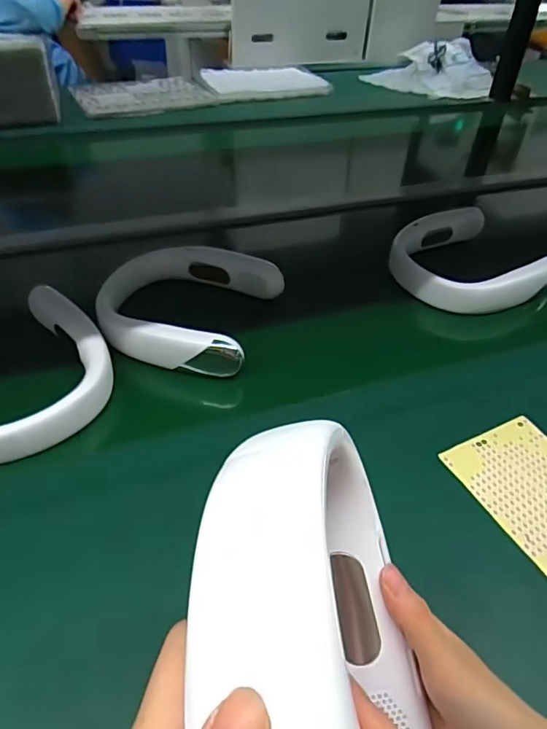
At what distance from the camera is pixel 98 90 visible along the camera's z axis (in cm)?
130.1

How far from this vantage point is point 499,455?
483 millimetres

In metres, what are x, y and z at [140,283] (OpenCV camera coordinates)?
(-0.175, -0.106, 0.660)

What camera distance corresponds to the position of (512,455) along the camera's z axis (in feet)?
1.588

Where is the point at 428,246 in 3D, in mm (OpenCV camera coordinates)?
(235, -179, 762)

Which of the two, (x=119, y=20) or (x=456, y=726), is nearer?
(x=456, y=726)

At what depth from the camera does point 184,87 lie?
1.349m

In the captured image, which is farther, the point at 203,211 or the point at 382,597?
the point at 203,211

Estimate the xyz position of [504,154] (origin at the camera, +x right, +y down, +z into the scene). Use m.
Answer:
(1.046, -0.953, 2.277)

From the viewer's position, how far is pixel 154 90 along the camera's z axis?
4.352ft

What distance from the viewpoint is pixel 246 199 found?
1.769m

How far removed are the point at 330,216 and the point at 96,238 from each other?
86.8 cm

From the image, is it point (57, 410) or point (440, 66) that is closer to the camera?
point (57, 410)

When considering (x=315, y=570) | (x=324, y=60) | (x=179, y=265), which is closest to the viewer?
(x=315, y=570)

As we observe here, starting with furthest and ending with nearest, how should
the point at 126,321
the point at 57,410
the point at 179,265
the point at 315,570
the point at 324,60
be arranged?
the point at 324,60 > the point at 179,265 > the point at 126,321 > the point at 57,410 > the point at 315,570

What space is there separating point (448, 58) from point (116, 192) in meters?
1.044

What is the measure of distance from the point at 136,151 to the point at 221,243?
46.1 centimetres

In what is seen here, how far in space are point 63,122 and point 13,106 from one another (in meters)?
0.104

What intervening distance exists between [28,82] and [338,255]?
1.294 m

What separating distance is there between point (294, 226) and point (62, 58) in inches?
37.97

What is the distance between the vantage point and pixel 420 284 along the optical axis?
664 mm

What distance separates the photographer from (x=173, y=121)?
122.6 cm

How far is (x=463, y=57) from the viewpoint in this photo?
141.8 cm
